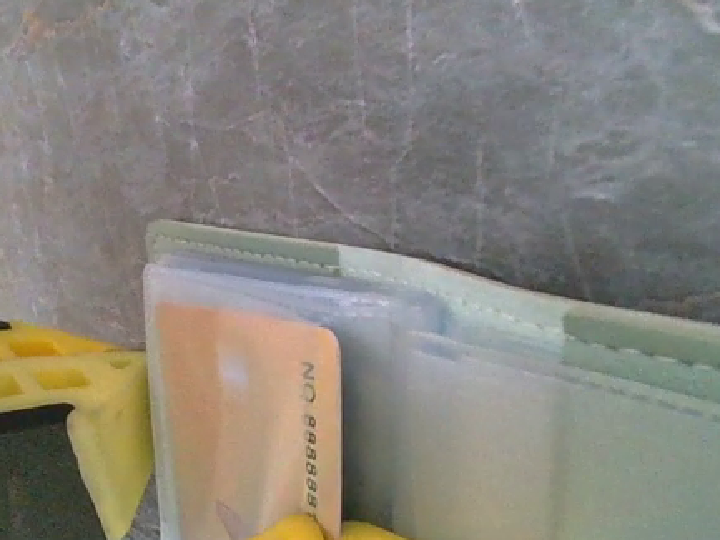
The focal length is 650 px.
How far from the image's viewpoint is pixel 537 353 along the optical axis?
3.03 inches

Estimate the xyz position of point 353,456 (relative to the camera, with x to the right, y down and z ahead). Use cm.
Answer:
(-0.1, 2.8, 9.8)

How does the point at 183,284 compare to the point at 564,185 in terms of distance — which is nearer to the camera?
the point at 564,185

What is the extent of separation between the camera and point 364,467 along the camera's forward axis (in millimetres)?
96

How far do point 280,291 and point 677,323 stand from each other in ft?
0.195

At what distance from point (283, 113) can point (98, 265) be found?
0.087 metres

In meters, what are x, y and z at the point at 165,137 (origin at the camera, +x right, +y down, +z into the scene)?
(-0.040, -0.028, 0.135)

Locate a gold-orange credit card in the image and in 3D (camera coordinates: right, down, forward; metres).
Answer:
[233,416], at (-0.021, 0.025, 0.108)

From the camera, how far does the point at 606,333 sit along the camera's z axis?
7.2cm

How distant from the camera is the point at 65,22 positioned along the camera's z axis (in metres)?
0.161

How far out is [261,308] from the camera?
4.09 inches

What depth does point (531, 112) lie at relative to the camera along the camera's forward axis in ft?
0.251

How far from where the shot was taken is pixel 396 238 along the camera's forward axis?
9.4 centimetres

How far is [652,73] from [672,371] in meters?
0.030

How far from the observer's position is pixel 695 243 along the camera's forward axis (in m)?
0.066

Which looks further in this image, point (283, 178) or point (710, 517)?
point (283, 178)

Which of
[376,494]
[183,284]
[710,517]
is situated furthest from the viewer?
[183,284]

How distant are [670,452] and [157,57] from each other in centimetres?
11.6
